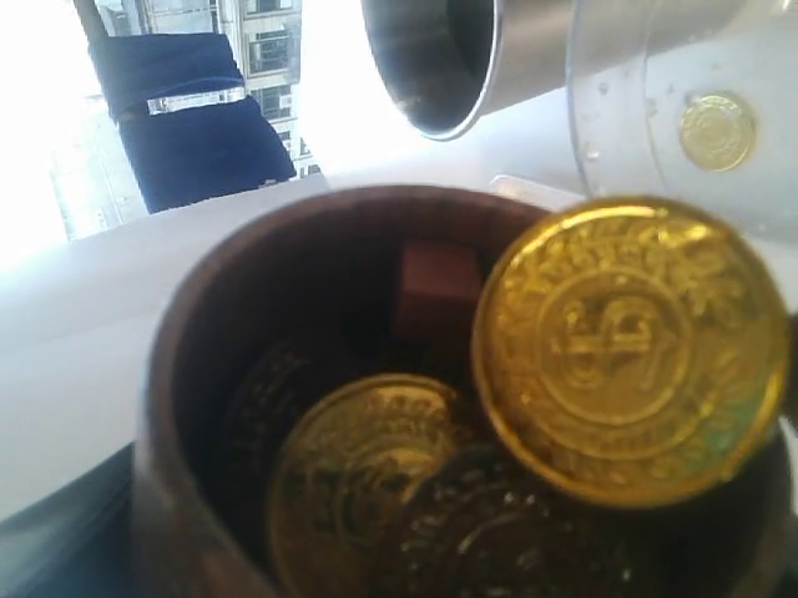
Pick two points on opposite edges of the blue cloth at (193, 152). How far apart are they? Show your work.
Actual size ≈ 30.3 cm
Edges: (133, 167), (276, 133)
Size in the image = sqrt((276 - 133)^2 + (167 - 133)^2) = 147 px
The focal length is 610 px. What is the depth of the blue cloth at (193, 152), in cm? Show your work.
Distance = focal length * actual size / size in the image = 610 * 30.3 / 147 = 125.7 cm
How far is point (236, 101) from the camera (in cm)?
139.4
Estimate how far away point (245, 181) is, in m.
1.276
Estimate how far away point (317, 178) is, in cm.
72.7
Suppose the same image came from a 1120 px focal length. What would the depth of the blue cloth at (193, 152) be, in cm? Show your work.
Distance = focal length * actual size / size in the image = 1120 * 30.3 / 147 = 230.9 cm
